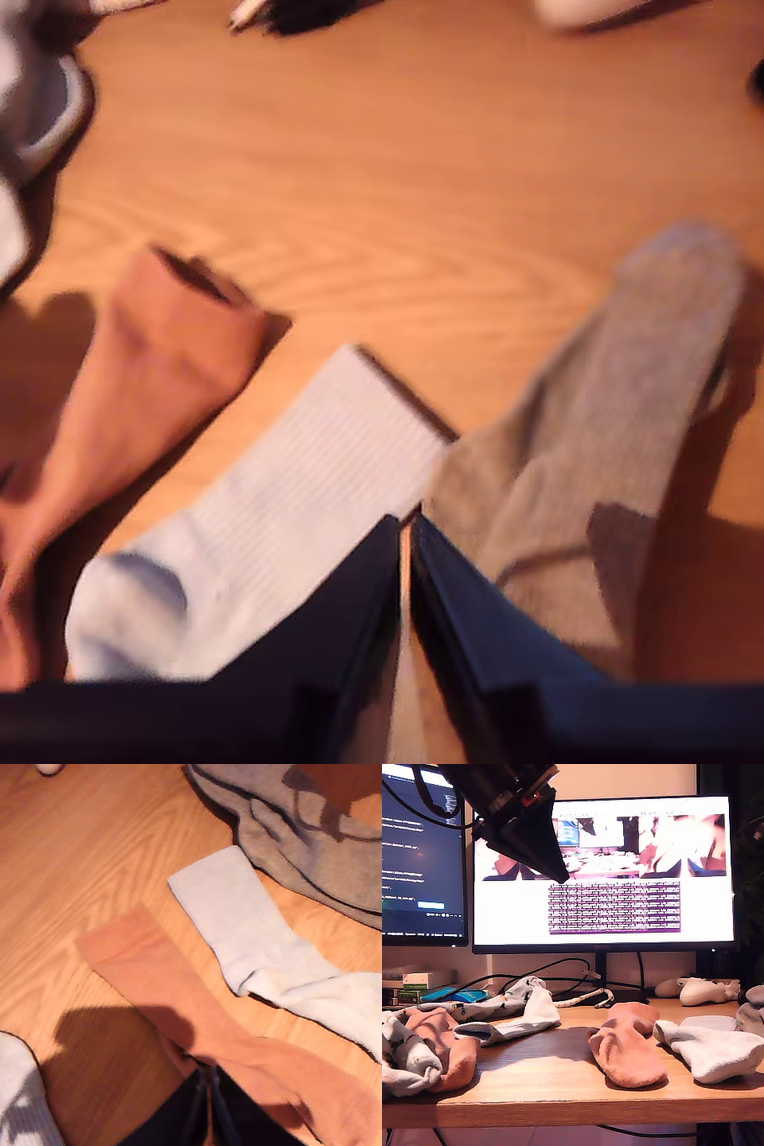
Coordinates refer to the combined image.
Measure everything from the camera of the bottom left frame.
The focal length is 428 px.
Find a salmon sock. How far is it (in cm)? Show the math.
Position in the image: (169, 982)
Edges: (97, 927), (372, 1145)
Size in the image = sqrt((372 - 97)^2 + (1145 - 927)^2) = 351 px
Physical size ≈ 24.9 cm
Depth = focal length * physical size / size in the image = 428 * 24.9 / 351 = 30.4 cm
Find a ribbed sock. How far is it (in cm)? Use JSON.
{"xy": [292, 964], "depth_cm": 34.2}
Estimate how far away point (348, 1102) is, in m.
0.30
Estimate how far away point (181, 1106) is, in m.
0.10
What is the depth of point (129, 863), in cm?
38.6
